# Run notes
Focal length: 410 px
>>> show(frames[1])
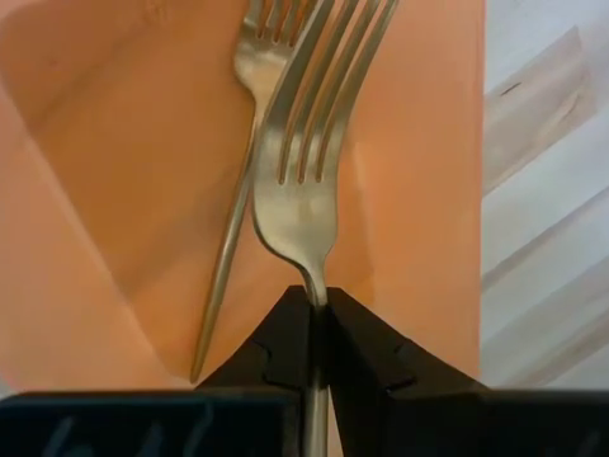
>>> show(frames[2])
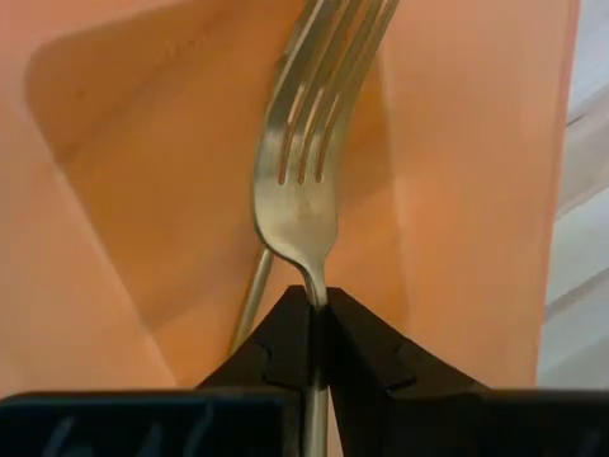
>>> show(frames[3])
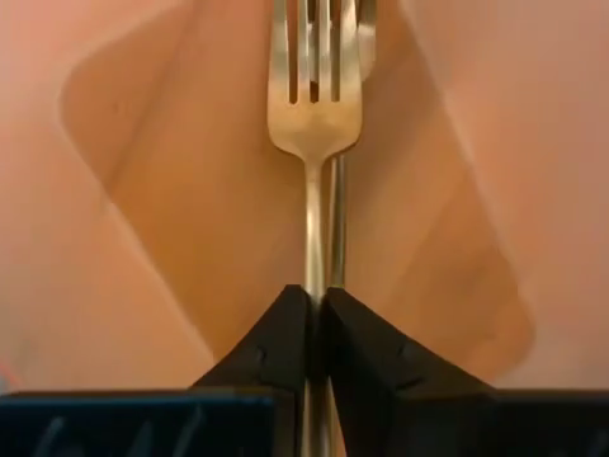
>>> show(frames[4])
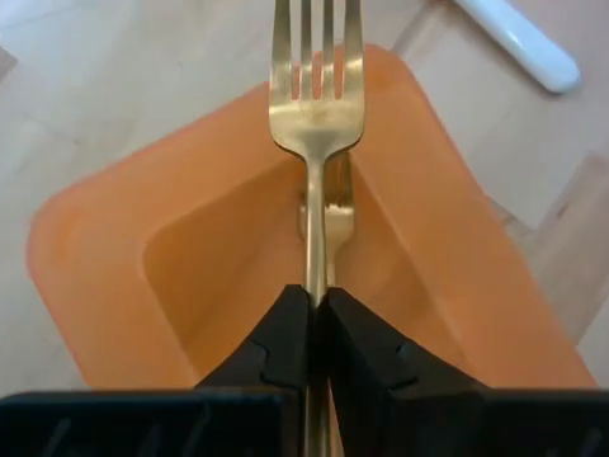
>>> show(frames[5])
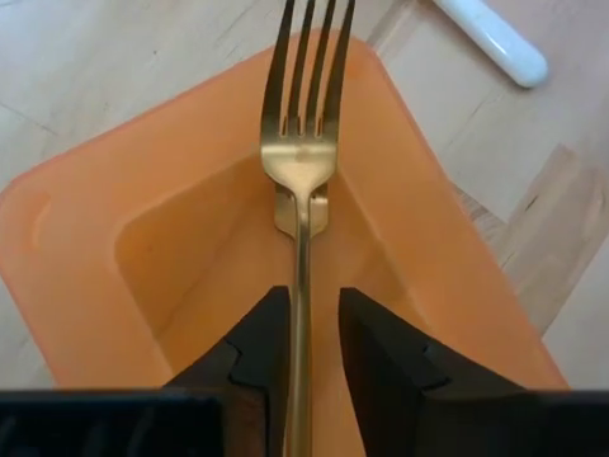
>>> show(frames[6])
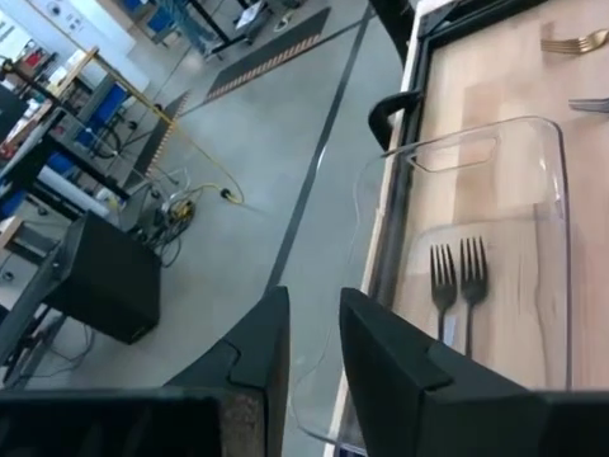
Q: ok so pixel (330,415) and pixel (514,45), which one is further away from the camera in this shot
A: pixel (514,45)
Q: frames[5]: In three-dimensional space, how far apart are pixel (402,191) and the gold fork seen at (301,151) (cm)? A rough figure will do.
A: 7 cm
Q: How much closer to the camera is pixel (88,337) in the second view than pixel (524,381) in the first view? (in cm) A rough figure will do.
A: 12 cm
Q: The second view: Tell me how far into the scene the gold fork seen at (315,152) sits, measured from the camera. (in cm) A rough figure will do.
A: 10 cm
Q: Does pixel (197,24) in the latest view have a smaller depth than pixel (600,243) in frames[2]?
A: no
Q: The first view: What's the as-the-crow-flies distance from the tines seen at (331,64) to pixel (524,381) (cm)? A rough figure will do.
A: 27 cm
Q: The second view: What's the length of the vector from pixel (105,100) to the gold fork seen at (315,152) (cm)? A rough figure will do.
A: 7 cm
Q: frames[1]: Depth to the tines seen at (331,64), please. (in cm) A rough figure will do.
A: 10 cm
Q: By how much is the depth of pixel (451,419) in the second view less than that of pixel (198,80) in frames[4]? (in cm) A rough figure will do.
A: 15 cm
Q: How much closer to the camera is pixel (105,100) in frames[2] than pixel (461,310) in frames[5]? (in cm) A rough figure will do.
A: 7 cm
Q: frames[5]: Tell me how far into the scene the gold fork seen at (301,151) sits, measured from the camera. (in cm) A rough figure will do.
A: 14 cm
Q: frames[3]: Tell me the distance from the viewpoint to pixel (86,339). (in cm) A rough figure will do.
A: 13 cm
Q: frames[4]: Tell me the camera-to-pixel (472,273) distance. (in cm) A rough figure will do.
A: 19 cm
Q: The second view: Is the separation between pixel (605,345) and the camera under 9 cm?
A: no
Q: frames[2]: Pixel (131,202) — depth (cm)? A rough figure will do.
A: 13 cm
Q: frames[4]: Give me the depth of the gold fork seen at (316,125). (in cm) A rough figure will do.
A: 11 cm
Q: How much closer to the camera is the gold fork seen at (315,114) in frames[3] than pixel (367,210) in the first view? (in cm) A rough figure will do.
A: 6 cm
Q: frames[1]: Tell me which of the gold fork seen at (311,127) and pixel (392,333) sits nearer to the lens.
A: pixel (392,333)
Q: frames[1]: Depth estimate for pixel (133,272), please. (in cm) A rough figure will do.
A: 16 cm
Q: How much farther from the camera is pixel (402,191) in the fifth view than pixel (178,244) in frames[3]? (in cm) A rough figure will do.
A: 6 cm
